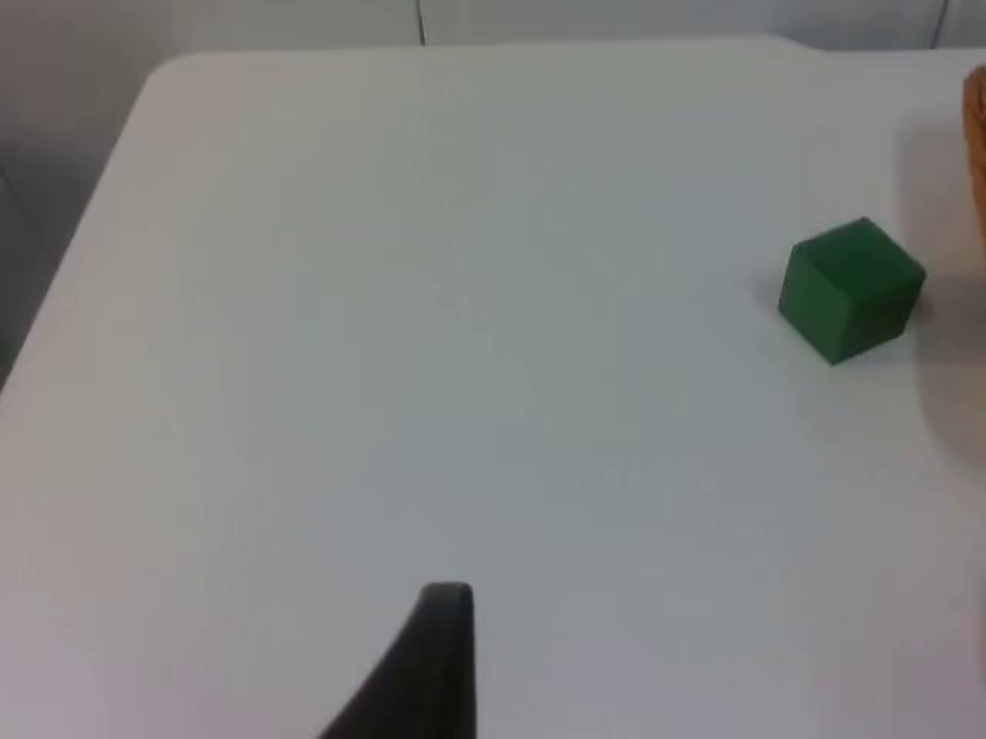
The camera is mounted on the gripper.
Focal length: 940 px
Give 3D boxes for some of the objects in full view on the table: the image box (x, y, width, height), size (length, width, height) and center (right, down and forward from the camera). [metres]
green cube: [780, 219, 146, 146]; [0.052, 0.051, 0.050]; [0.191, -0.038, 0.515] m

